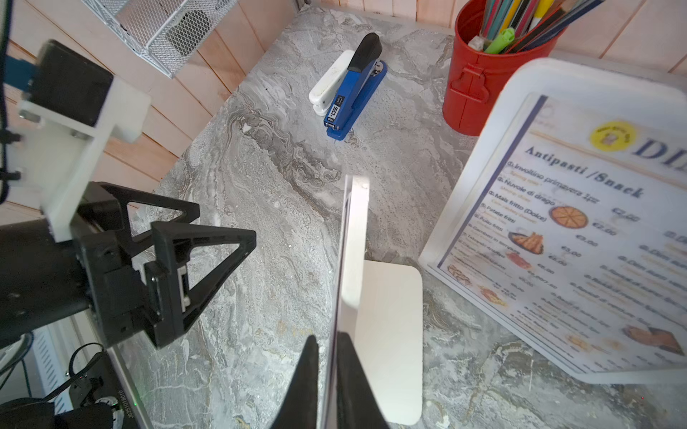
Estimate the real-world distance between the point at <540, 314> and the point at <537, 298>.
Around 2.1 centimeters.
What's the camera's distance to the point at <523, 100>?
Around 11.9 centimeters.
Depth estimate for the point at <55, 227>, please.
Around 11.7 centimeters.
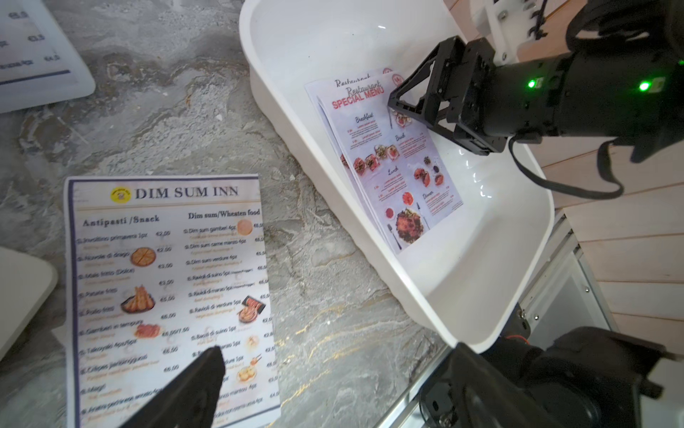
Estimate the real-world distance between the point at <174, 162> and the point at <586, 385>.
Around 38.8 centimeters.
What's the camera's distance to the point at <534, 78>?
Around 18.7 centimeters.
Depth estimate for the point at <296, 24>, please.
Around 24.0 centimeters.
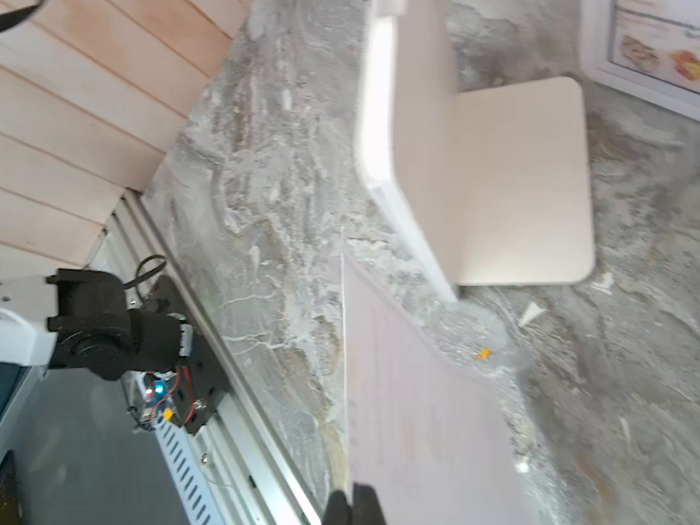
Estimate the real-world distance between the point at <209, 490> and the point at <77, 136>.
Around 50.8 centimeters.
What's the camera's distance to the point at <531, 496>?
Around 28.5 centimeters.
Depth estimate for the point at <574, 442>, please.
Around 27.9 centimeters.
